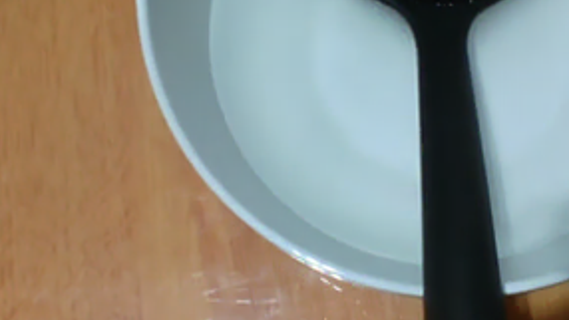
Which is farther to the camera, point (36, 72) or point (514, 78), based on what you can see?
point (36, 72)

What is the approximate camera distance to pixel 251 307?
1.051 feet

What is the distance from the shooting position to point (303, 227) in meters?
0.27

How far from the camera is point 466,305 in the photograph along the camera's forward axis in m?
0.21

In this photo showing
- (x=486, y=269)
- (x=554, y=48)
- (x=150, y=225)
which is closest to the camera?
(x=486, y=269)

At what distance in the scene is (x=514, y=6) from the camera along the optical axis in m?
0.31

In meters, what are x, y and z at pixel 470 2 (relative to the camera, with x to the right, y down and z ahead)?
(0.060, -0.051, 0.292)

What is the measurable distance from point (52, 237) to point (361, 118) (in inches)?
4.79

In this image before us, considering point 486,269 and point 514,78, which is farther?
point 514,78

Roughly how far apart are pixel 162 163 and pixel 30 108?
0.182 ft

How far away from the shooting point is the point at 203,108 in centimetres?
27.9

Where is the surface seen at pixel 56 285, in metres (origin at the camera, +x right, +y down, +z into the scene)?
(-0.083, 0.046, 0.330)

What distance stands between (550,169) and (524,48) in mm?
45

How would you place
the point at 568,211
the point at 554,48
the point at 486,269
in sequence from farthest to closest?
the point at 554,48 → the point at 568,211 → the point at 486,269

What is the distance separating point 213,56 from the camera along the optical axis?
11.84 inches

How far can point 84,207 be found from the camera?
335 mm

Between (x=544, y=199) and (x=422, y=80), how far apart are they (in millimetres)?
60

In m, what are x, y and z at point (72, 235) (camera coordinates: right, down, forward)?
(-0.078, 0.028, 0.333)

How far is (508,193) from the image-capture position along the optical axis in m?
0.30

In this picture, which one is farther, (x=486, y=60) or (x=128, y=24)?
(x=128, y=24)

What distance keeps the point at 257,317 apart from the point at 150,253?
4.6 centimetres

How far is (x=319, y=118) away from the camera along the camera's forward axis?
1.021 ft
